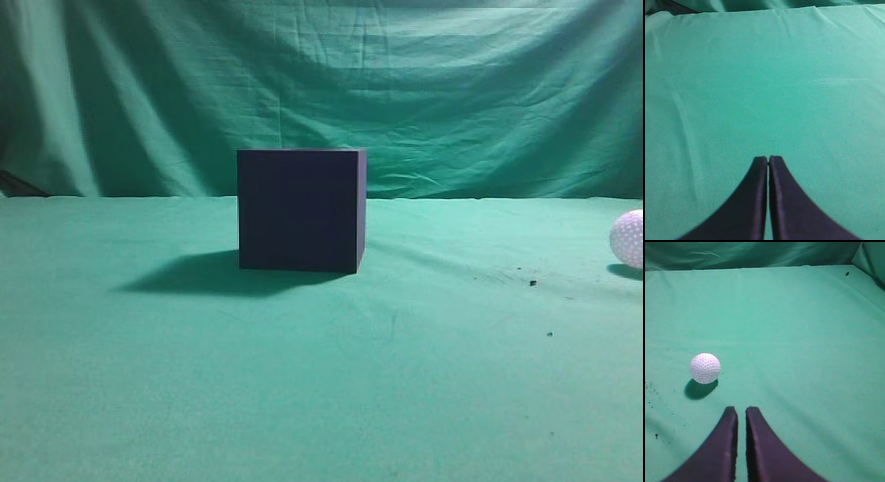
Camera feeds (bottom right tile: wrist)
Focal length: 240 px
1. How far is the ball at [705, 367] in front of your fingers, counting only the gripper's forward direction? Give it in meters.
0.172
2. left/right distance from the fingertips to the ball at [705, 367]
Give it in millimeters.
left by 39
